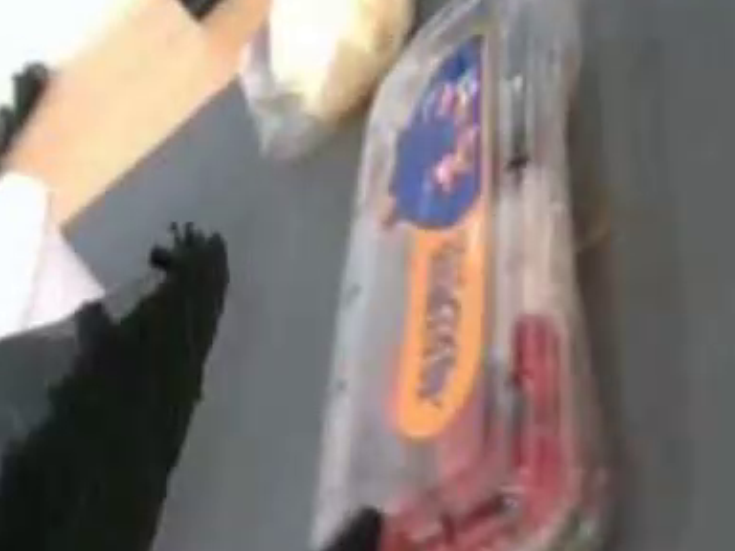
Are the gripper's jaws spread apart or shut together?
Spread apart, open
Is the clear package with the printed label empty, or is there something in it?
Something red is inside
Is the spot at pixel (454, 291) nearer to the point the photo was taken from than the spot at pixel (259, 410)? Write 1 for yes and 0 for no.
1
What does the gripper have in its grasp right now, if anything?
Nothing is in its grasp
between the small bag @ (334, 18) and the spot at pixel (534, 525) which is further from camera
the small bag @ (334, 18)
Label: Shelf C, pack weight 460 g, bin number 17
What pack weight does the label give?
The label gives a pack weight of 460 g.
